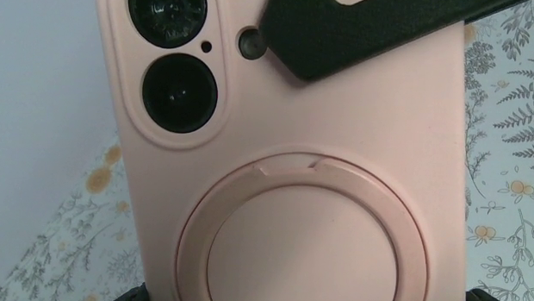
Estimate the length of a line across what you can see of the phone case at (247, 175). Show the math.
Physical size ≈ 7.3 cm
Endpoints: (127, 175), (462, 175)
Apparent size = 462 - 127 = 335 px
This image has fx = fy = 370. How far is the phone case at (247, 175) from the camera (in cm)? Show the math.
Depth = focal length * physical size / apparent size = 370 * 7.3 / 335 = 8.1 cm
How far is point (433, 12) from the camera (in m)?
0.066
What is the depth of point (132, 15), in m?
0.075
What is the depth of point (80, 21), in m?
0.456
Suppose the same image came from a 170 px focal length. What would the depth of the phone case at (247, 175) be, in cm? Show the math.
Depth = focal length * physical size / apparent size = 170 * 7.3 / 335 = 3.7 cm
